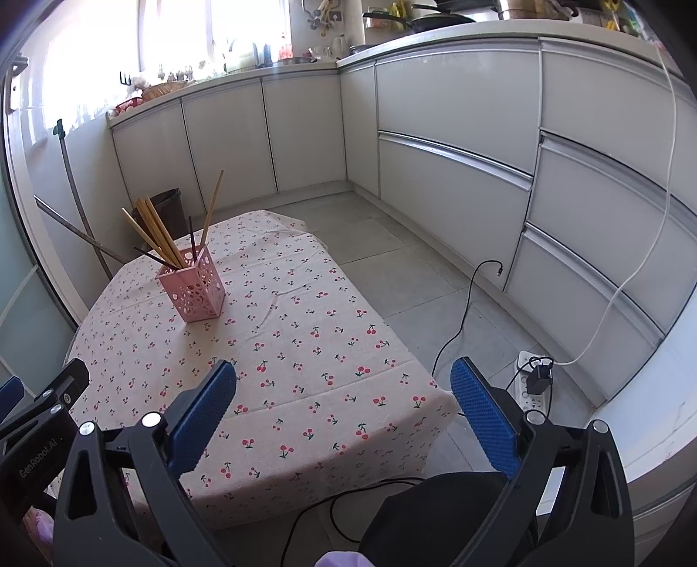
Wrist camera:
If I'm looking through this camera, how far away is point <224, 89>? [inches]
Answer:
35.7 inches.
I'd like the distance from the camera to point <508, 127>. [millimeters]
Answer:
436 millimeters.
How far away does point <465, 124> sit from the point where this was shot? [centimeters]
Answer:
55.3 centimeters.
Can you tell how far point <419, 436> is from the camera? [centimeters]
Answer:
30.0 centimeters.
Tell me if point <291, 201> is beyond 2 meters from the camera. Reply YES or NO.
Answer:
NO.
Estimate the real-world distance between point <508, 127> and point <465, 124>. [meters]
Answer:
0.143 meters.
